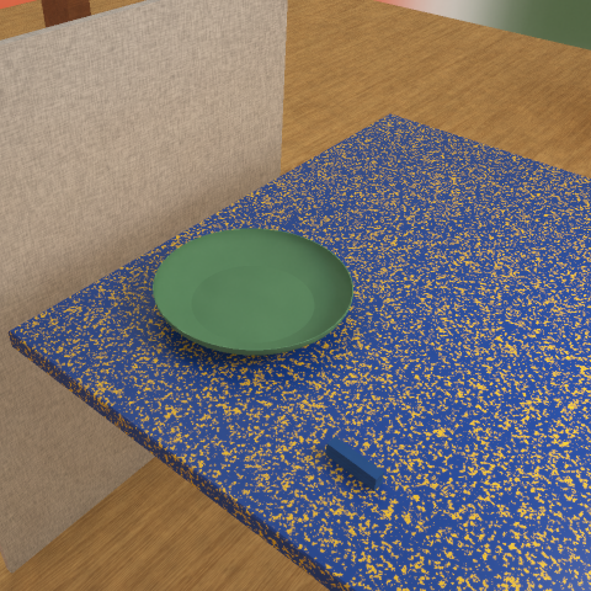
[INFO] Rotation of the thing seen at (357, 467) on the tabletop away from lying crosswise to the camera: 42 deg
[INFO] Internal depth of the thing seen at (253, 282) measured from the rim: 3 centimetres
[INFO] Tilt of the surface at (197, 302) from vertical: 89 deg
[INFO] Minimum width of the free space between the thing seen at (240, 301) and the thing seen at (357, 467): 14 centimetres
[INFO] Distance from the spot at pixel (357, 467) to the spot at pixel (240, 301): 33 centimetres
